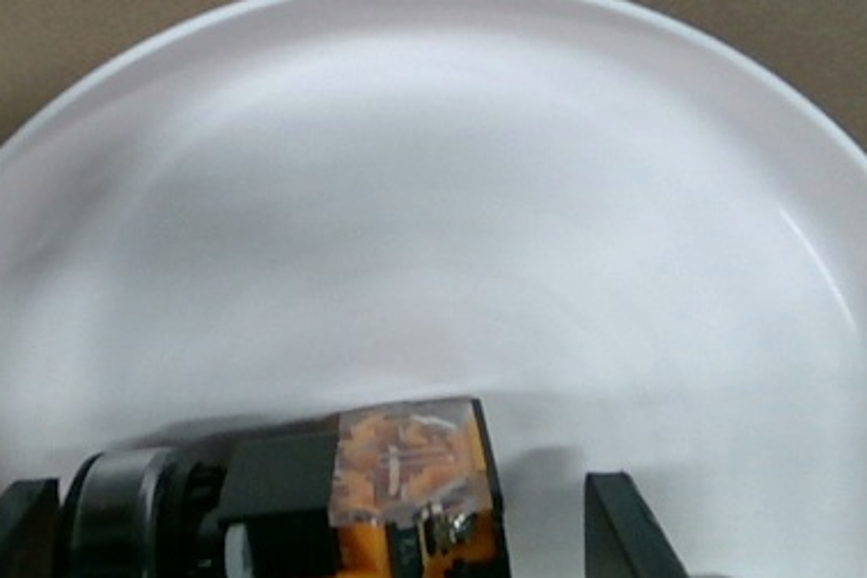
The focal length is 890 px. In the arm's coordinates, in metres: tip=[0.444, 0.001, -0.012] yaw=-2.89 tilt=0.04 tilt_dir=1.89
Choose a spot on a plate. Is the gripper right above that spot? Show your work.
Plate: at (521, 193)
Spot straight below the gripper: (322, 491)
Offset right in the image ≈ 0.035 m
Offset up in the image ≈ 0.056 m
Image right, in the arm's axes = (cos(yaw), sin(yaw)) = (cos(-2.89), sin(-2.89)) = (-0.969, -0.249)
Image up, in the arm's axes = (-sin(yaw), cos(yaw)) = (0.249, -0.969)
Move = offset right * image right + offset up * image up = 0.035 * (-0.969, -0.249) + 0.056 * (0.249, -0.969) = (-0.020, -0.063) m
New position = tip + move = (0.444, 0.001) + (-0.020, -0.063) = (0.424, -0.062) m
Length of the move = sqrt((-0.020)^2 + (-0.063)^2) = 0.066 m
Lined up (within 0.02 m)? 0.066 >= 0.02, so no
